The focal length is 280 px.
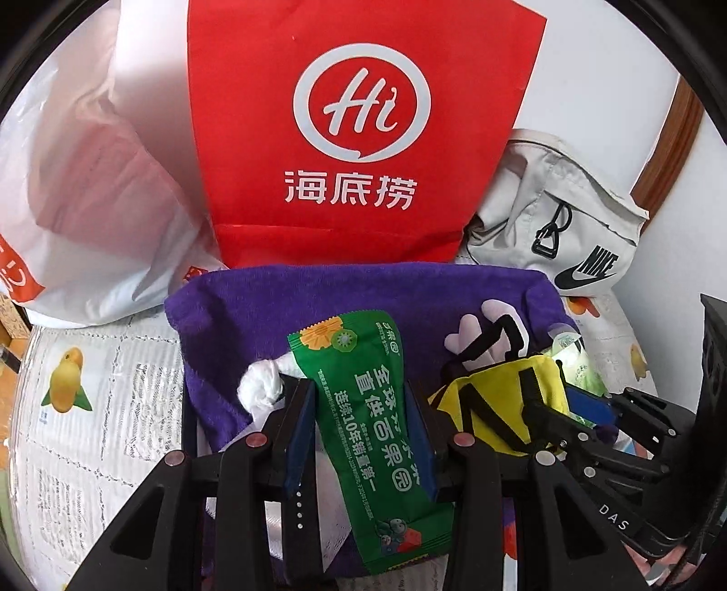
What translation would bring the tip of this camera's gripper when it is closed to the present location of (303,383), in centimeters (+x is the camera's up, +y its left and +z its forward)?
(0.6, 2.3, -1.6)

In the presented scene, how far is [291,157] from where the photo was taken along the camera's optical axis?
0.161 m

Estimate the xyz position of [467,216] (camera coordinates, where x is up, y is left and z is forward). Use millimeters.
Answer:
(85, -93, 217)

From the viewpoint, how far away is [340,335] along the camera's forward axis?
0.130 meters

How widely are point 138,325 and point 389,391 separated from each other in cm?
22.1

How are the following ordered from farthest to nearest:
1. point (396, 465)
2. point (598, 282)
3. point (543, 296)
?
1. point (598, 282)
2. point (543, 296)
3. point (396, 465)

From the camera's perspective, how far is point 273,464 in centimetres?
6.9

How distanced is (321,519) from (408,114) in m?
0.244

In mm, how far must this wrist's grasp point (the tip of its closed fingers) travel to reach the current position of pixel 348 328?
29

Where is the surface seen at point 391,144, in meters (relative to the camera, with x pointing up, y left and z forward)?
(0.113, -0.021, 0.159)

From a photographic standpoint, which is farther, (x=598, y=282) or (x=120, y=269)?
(x=598, y=282)

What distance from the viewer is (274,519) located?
0.389ft

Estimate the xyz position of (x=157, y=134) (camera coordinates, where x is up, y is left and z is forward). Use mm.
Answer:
(169, 188, 168)

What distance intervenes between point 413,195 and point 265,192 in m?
0.110

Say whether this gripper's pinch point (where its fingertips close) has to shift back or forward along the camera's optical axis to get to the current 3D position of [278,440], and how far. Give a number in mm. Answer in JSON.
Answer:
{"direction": "back", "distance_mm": 54}

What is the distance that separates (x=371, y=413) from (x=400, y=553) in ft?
0.219

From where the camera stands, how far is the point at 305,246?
0.225 meters

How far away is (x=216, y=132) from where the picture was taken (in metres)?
0.136

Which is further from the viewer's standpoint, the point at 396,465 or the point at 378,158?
the point at 378,158

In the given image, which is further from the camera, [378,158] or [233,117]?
[378,158]

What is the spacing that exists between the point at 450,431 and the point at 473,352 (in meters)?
0.111

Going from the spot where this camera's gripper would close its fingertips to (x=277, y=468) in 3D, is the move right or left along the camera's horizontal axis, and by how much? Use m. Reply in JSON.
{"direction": "left", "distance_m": 0.023}

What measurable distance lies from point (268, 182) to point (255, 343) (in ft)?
0.388

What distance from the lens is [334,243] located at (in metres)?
0.225

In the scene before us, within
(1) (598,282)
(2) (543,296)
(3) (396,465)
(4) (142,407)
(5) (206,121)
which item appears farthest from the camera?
(1) (598,282)

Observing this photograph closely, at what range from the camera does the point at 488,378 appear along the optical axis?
0.165m

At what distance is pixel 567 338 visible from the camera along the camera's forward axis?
181 mm
